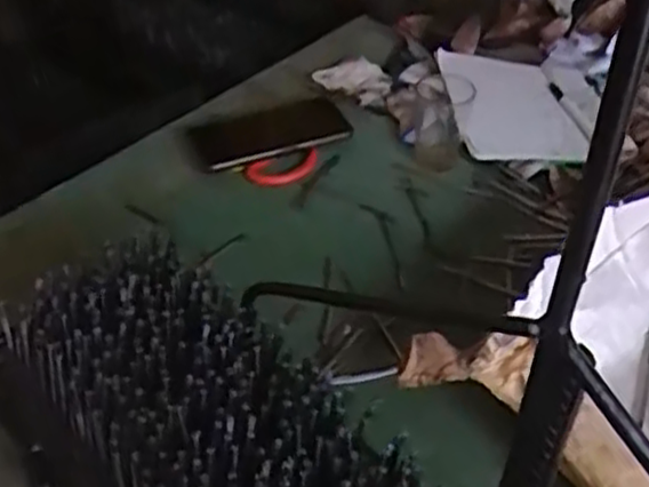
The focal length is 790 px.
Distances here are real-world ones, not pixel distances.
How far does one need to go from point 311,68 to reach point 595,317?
0.507 meters

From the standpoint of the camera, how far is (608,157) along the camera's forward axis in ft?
0.839

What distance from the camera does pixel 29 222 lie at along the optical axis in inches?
29.94

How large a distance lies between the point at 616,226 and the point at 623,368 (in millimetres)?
119

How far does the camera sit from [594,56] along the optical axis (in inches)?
38.89

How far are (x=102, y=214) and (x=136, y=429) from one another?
419 mm

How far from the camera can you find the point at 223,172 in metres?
0.803

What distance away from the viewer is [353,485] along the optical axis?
14.87 inches

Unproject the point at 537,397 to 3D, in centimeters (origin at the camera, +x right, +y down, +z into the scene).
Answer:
(8.9, 6.5, 33.3)

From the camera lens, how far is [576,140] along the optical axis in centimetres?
82.0

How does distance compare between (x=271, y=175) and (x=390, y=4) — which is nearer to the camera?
(x=271, y=175)

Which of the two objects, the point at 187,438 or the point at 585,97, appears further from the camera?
the point at 585,97

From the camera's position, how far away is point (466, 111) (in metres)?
0.796

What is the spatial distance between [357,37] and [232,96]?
222mm

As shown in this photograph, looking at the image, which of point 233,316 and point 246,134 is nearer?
point 233,316

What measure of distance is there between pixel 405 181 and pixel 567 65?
28.3cm

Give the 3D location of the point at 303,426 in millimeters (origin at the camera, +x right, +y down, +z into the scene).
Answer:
(-11, 94, 406)

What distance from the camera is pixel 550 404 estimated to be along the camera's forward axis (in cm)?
33.0

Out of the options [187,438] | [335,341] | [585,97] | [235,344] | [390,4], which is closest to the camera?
[187,438]

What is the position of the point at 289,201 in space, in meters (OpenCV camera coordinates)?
(-0.034, -0.041, 0.776)

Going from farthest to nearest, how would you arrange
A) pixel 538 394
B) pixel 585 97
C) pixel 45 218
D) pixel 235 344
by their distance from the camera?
pixel 585 97 > pixel 45 218 > pixel 235 344 > pixel 538 394

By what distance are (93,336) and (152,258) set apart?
0.073 m

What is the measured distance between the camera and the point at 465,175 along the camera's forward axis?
79.4 cm
